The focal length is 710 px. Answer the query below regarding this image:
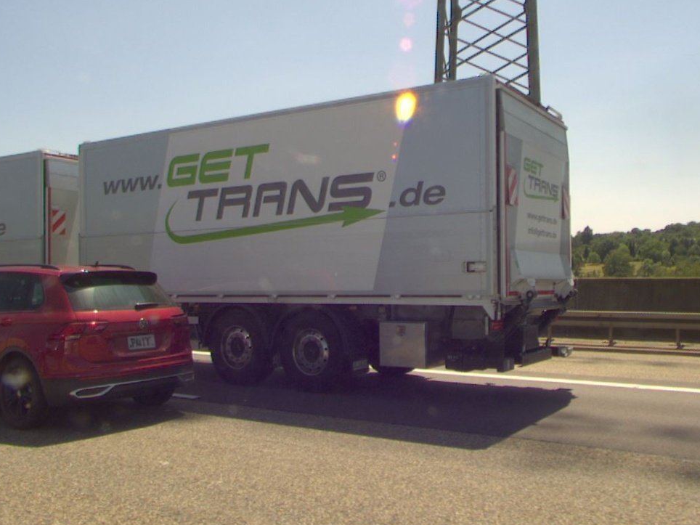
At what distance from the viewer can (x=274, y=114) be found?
31.8ft

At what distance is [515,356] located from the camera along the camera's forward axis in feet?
27.9

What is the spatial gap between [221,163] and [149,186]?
60.5 inches

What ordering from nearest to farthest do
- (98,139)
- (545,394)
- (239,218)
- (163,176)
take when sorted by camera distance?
(545,394) < (239,218) < (163,176) < (98,139)

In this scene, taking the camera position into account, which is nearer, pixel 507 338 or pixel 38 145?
pixel 507 338

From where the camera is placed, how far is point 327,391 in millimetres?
9412

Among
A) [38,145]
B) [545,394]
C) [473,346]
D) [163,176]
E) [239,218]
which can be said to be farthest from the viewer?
[38,145]

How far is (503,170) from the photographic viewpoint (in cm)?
797

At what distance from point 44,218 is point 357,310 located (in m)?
6.19

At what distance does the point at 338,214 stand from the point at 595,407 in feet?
12.6

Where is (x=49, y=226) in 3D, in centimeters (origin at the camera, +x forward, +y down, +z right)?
(1262, -60, -522)

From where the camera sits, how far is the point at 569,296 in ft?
30.9

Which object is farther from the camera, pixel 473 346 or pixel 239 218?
pixel 239 218

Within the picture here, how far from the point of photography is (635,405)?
8.37 metres

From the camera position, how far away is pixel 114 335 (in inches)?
284

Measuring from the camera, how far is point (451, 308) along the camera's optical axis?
8.46m

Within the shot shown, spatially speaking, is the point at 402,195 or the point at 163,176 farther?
the point at 163,176

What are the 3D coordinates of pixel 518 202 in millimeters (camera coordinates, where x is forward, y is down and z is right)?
(8333, -674, 1990)

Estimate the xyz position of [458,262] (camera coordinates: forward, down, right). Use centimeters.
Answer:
(812, 0, 125)

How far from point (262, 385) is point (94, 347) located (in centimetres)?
339

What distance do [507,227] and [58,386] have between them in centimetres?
497

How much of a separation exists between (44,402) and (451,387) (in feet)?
17.2

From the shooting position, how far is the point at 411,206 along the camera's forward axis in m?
8.51
